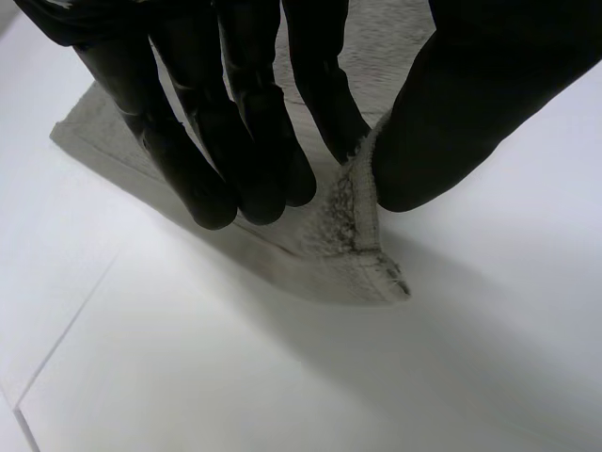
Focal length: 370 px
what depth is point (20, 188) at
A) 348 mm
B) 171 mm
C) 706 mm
A

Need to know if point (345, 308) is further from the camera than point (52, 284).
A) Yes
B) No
B

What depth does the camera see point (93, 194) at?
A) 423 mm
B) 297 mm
B

